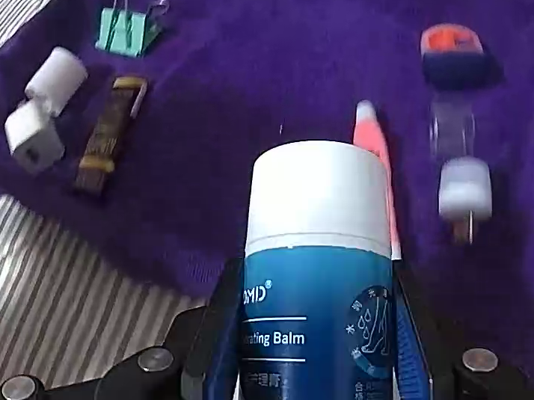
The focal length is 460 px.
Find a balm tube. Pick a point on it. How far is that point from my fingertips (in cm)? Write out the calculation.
Where the fingertips would meet: at (321, 282), depth: about 12.9 cm
Balm tube: at (318, 290), depth: about 9.2 cm
Ahead = object depth - fingertip depth = 9.2 - 12.9 = -3.7 cm
Right of the fingertips: about -0.1 cm
Down from the fingertips: about -0.9 cm
Total distance = sqrt(ahead^2 + right^2 + down^2) = sqrt((-3.7)^2 + (-0.1)^2 + (-0.9)^2) = 3.8 cm
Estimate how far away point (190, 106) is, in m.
0.247
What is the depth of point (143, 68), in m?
0.267
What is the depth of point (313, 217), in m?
0.099
